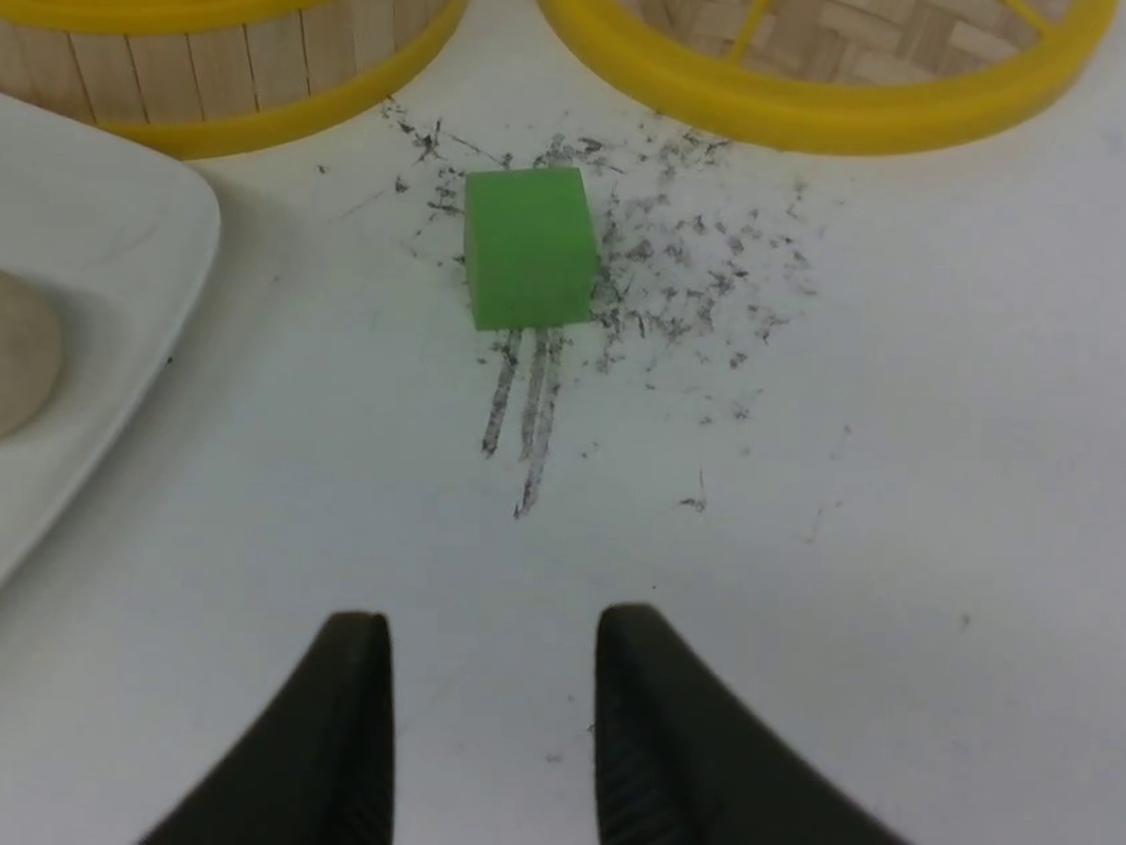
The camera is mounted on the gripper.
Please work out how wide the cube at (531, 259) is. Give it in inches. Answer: 1.5 in
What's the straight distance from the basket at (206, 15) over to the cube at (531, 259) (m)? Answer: 0.125 m
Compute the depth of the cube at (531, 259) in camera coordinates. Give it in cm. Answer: 34.4 cm
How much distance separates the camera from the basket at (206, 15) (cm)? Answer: 36.7 cm
